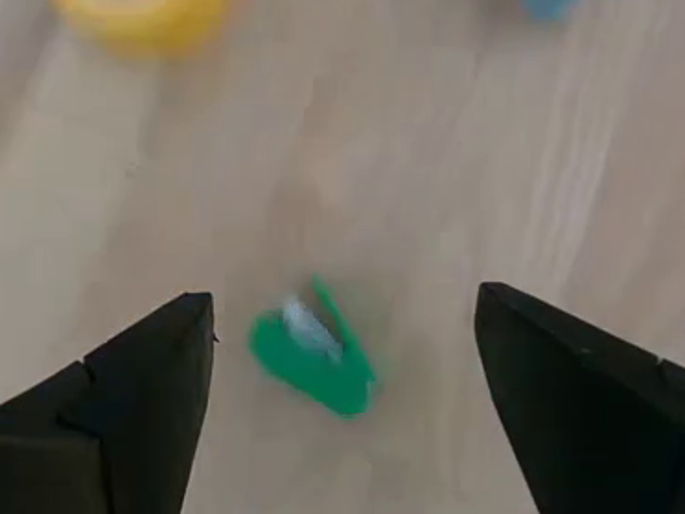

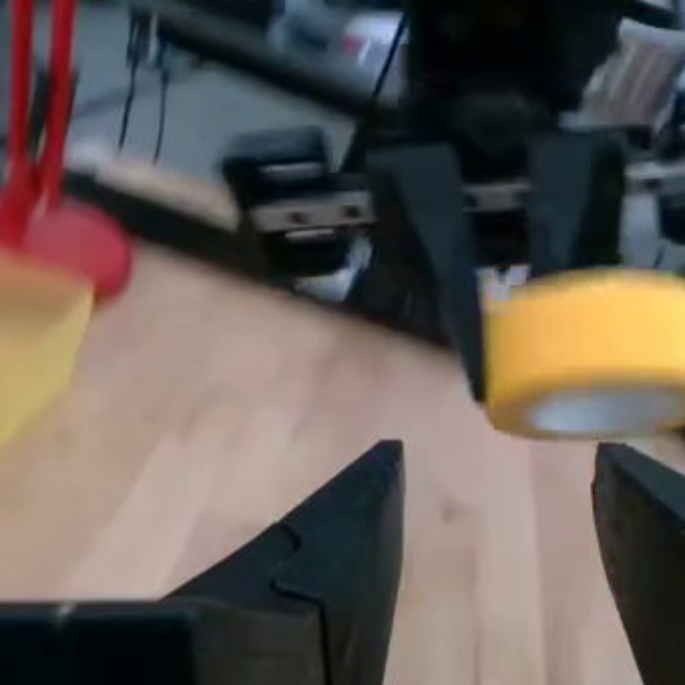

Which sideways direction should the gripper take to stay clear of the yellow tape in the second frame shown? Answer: left
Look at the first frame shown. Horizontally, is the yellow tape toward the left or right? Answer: left
